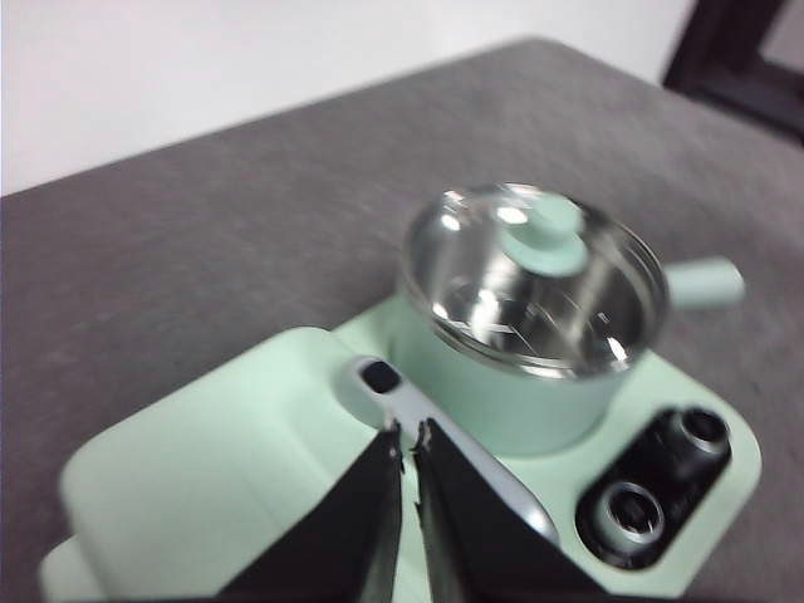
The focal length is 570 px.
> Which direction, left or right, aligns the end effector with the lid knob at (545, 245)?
right
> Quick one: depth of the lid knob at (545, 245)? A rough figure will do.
31 cm
